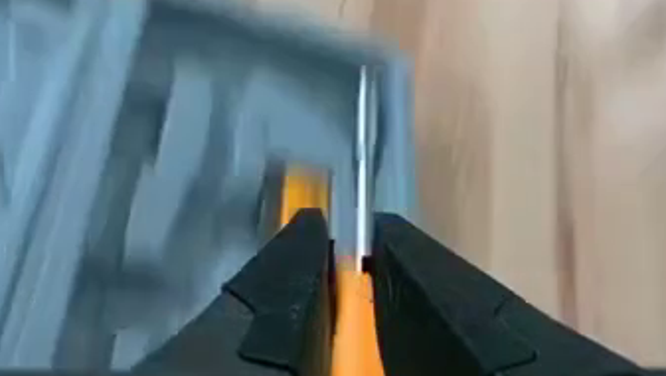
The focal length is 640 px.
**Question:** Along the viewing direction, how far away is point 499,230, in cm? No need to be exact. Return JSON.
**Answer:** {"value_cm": 29}

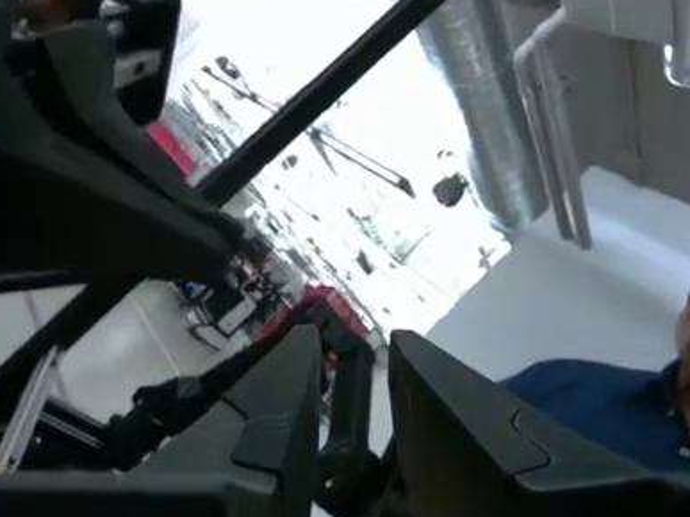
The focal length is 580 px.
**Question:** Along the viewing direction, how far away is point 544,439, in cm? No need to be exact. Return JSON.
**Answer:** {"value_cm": 7}

